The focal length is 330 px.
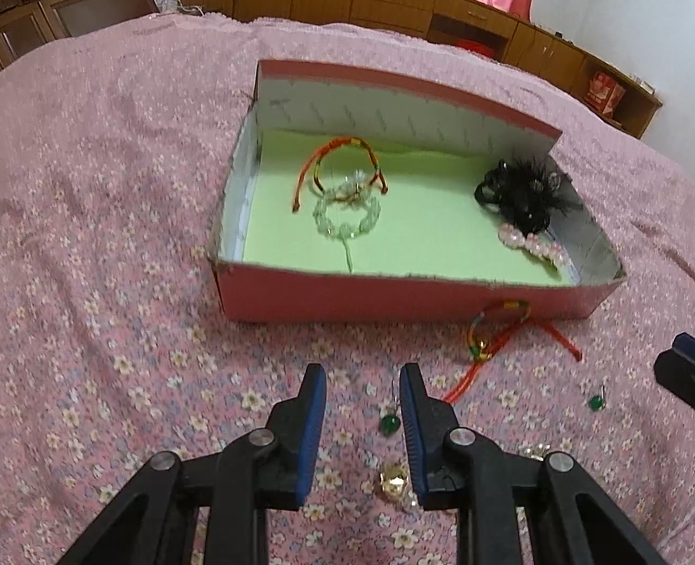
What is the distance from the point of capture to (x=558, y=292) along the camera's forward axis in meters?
0.163

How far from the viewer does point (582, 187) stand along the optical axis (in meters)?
0.338

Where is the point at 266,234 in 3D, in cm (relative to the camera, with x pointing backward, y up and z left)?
(-20.3, 3.1, 5.1)

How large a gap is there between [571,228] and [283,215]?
24.9 centimetres

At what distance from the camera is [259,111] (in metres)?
0.223

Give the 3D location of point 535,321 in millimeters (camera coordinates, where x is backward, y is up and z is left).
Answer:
(-195, -25, -127)

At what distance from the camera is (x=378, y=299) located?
15.2 cm

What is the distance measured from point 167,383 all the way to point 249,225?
0.366 ft

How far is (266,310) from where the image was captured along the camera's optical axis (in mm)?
157

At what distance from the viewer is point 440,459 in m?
0.068

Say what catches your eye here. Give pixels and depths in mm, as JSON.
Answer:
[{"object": "green earring", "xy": [390, 424], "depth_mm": 148}]

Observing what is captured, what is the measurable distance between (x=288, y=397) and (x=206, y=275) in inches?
3.28

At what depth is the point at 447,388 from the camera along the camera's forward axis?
16.3 centimetres

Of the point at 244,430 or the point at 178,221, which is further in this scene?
the point at 178,221

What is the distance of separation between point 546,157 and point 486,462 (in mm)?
305

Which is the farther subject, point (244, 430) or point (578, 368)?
point (578, 368)

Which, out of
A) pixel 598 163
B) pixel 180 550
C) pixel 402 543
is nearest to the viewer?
pixel 180 550

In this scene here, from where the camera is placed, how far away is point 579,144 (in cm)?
41.1
